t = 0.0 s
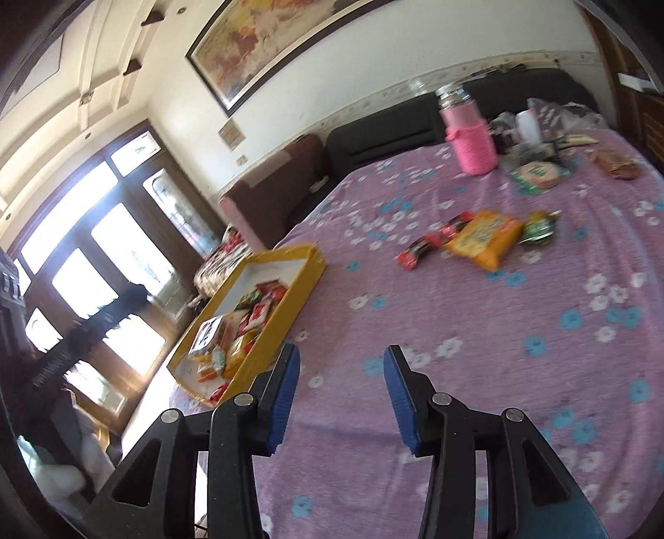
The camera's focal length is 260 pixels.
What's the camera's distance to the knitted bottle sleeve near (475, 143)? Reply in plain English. The estimated depth of the knitted bottle sleeve near (475, 143) from the camera is 0.372 m.
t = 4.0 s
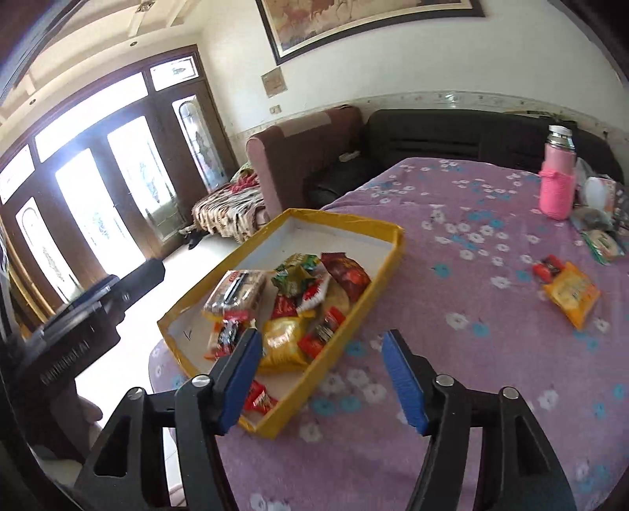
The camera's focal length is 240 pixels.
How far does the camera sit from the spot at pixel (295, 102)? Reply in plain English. The spot at pixel (295, 102) is at a depth of 1.968 m.
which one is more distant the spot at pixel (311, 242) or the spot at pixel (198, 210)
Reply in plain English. Of the spot at pixel (311, 242) and the spot at pixel (198, 210), the more distant from the viewpoint is the spot at pixel (198, 210).
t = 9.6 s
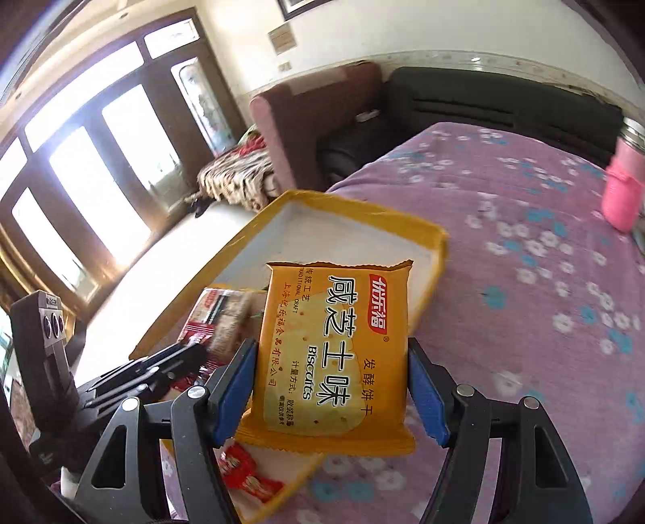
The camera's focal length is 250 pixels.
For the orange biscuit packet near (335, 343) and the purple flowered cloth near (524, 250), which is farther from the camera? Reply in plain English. Between the orange biscuit packet near (335, 343) and the purple flowered cloth near (524, 250), the one lying at greater depth is the purple flowered cloth.
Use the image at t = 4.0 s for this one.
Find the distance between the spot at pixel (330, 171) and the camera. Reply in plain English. Looking through the camera, the spot at pixel (330, 171) is about 1.475 m away.
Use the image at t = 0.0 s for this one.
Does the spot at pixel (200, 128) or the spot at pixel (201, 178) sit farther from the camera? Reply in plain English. Of the spot at pixel (200, 128) and the spot at pixel (201, 178), the one sitting further away is the spot at pixel (201, 178).
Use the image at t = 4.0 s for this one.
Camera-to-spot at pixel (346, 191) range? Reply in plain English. The camera sees the spot at pixel (346, 191) at a depth of 1.374 m.
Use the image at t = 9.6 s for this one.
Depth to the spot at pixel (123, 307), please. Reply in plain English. The spot at pixel (123, 307) is at a depth of 1.819 m.
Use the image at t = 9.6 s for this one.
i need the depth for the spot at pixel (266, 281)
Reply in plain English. The camera sees the spot at pixel (266, 281) at a depth of 0.287 m.
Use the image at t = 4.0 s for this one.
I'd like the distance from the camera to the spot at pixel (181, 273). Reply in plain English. The distance from the camera to the spot at pixel (181, 273) is 2.130 m.
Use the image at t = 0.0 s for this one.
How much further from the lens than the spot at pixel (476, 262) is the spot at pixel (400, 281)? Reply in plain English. With the spot at pixel (476, 262) set to zero depth, the spot at pixel (400, 281) sits at 0.051 m.
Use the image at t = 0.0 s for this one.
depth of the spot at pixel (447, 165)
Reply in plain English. The camera's distance to the spot at pixel (447, 165) comes out to 0.514 m.
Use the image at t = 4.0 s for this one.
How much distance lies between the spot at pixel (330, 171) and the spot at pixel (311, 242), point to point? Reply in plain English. The actual distance between the spot at pixel (330, 171) and the spot at pixel (311, 242) is close to 1.219 m.
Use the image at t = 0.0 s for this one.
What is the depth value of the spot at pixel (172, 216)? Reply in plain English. The depth of the spot at pixel (172, 216) is 2.744 m.
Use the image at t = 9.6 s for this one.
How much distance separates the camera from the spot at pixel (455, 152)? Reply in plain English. From the lens, the spot at pixel (455, 152) is about 0.397 m away.
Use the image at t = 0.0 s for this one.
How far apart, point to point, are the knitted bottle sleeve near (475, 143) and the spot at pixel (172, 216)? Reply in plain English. The segment joining the knitted bottle sleeve near (475, 143) and the spot at pixel (172, 216) has a length of 3.452 m.
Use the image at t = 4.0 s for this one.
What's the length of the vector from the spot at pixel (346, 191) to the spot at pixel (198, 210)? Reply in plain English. The vector from the spot at pixel (346, 191) to the spot at pixel (198, 210) has a length of 1.782 m.
